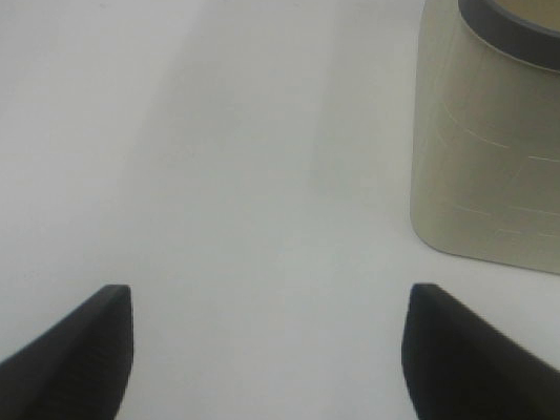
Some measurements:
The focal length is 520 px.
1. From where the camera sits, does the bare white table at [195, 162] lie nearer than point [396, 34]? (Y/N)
Y
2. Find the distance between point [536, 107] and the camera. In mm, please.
281 millimeters
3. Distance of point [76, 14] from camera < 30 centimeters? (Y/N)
N
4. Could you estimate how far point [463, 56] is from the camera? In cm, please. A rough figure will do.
30 centimeters
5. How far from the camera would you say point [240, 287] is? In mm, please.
389 millimeters
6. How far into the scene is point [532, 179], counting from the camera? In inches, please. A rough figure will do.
13 inches
